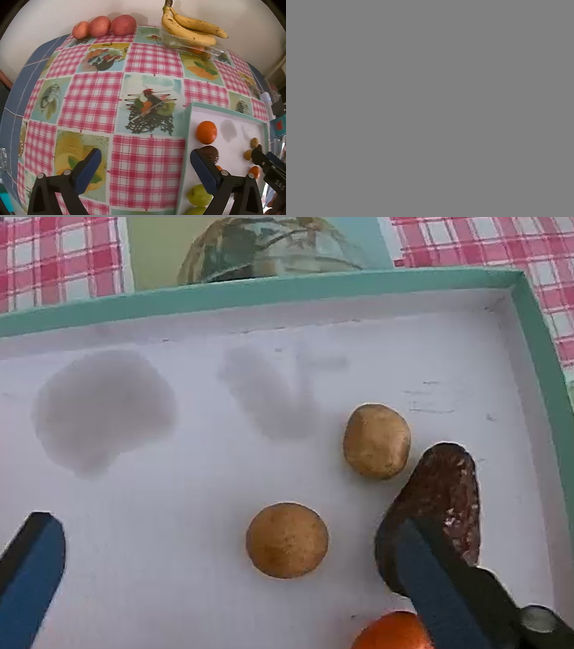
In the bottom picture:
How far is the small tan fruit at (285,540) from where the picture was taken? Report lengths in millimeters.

151 millimeters.

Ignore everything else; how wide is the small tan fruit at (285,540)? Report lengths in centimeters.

2.7 centimeters.

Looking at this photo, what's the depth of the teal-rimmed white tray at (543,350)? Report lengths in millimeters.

164 millimeters.

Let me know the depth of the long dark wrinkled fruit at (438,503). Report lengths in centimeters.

14.5 centimeters.

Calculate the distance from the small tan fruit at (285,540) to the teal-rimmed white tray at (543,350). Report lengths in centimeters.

12.2 centimeters.

